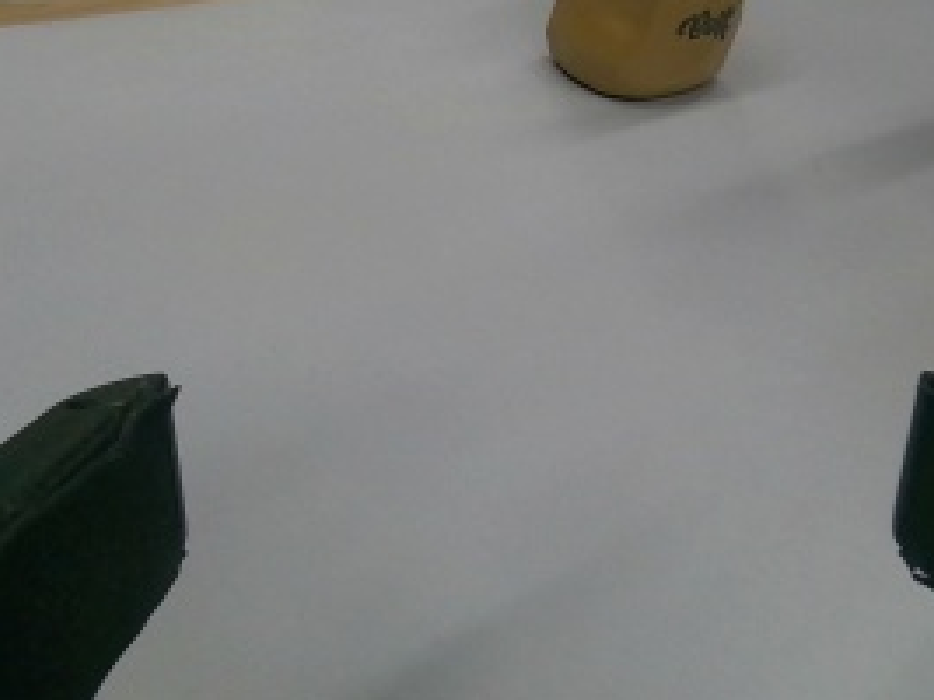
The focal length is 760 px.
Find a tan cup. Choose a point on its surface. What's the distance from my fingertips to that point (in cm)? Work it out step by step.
Where the fingertips would meet: at (523, 407), depth: about 11.4 cm
Tan cup: at (645, 15), depth: about 30.8 cm
Ahead = object depth - fingertip depth = 30.8 - 11.4 = 19.4 cm
Right of the fingertips: about 6.6 cm
Down from the fingertips: about -14.7 cm
Straight-line distance = sqrt(ahead^2 + right^2 + down^2) = sqrt(19.4^2 + 6.6^2 + (-14.7)^2) = 25.2 cm
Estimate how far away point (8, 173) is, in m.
0.251
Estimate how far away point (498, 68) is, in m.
0.347
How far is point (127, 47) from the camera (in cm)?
33.1
